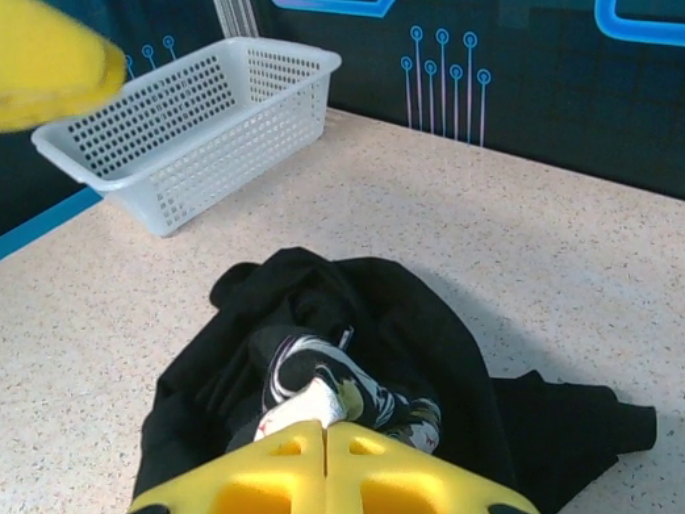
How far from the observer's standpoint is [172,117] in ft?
2.483

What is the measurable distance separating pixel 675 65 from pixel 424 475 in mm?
505

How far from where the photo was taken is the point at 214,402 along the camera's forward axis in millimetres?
362

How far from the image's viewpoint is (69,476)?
381 mm

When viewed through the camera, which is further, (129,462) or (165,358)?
(165,358)

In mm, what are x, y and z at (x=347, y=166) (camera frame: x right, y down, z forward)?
(6, -114, 649)

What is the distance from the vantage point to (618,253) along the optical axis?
46.6 centimetres

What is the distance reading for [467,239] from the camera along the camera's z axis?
511mm

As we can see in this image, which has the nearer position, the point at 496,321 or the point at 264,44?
the point at 496,321

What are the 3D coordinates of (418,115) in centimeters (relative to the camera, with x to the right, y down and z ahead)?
(10.0, -18.7, 68.2)

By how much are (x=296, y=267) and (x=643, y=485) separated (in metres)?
0.259

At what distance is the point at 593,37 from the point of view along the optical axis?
480 millimetres

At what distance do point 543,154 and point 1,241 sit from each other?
2.292 feet

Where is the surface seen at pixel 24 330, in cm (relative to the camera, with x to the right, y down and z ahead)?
(-33.0, 7.6, 51.5)

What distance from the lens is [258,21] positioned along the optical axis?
805 millimetres

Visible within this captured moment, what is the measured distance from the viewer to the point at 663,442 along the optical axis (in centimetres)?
33.6

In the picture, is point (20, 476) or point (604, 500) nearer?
point (604, 500)

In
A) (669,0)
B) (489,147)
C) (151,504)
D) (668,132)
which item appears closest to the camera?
(151,504)

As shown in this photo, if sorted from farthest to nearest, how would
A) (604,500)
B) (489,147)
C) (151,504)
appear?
(489,147) → (604,500) → (151,504)

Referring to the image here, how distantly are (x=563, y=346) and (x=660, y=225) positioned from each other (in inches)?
6.96

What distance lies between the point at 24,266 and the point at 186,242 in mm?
209

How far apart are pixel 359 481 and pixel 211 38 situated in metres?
0.854

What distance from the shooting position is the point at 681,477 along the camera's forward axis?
31.9 cm
